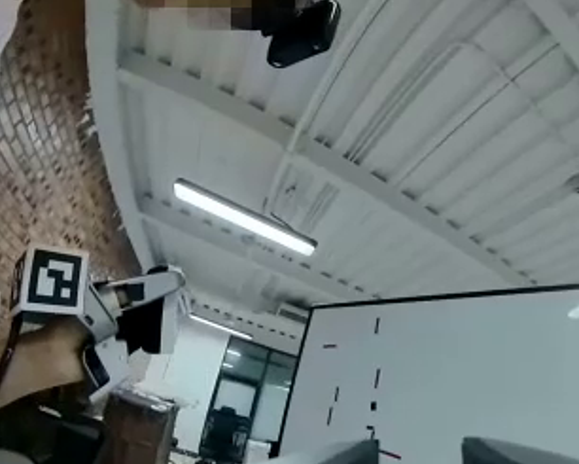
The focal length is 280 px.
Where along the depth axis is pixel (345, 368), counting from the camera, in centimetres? 94.5
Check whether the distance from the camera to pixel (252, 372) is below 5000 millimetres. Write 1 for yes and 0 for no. 0
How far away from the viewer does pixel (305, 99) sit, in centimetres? 195.6
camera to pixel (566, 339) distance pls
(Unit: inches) 18.5
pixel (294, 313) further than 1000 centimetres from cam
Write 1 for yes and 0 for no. 0
